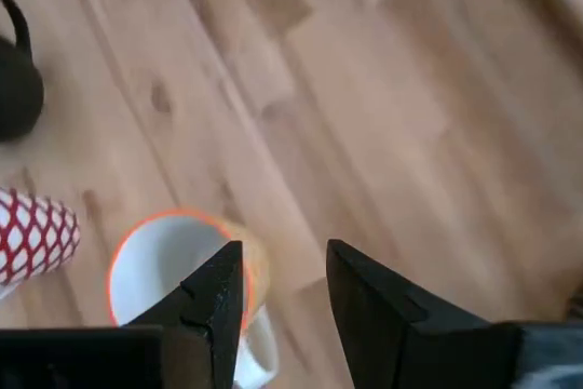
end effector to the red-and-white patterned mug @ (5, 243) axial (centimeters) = 12
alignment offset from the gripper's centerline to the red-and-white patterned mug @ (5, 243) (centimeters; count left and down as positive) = +18, +6
